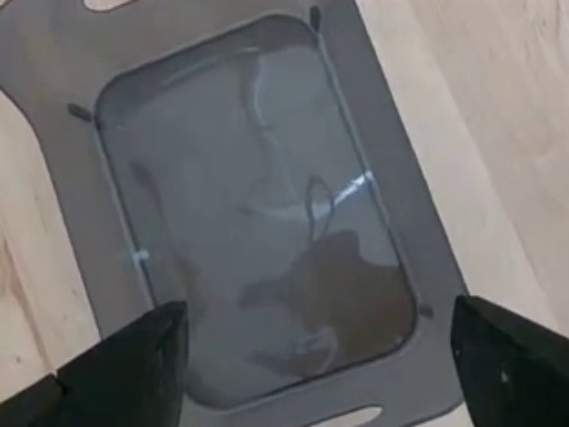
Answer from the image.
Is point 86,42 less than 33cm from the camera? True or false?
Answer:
true
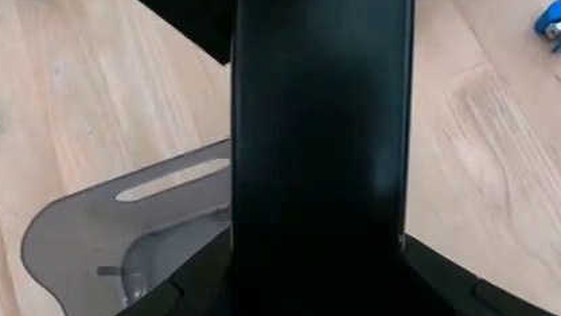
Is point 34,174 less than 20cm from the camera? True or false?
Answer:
false
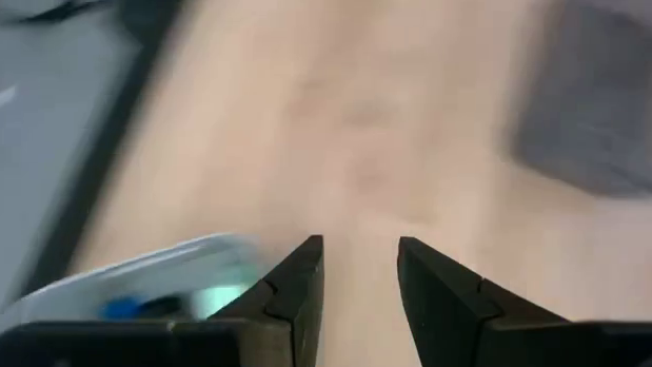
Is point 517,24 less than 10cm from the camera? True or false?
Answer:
false
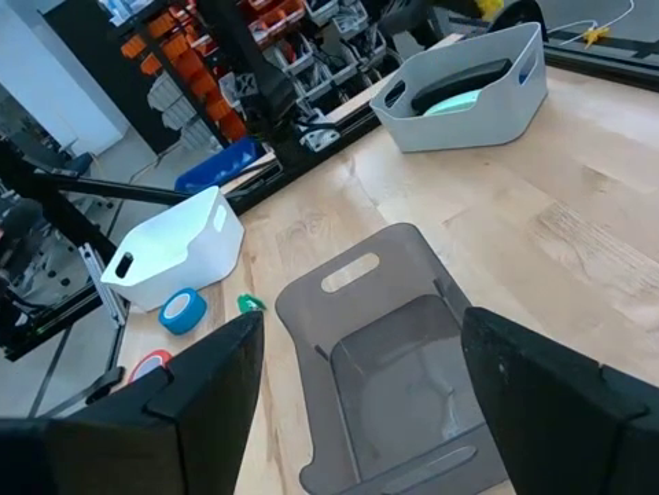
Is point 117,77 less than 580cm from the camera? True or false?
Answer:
true
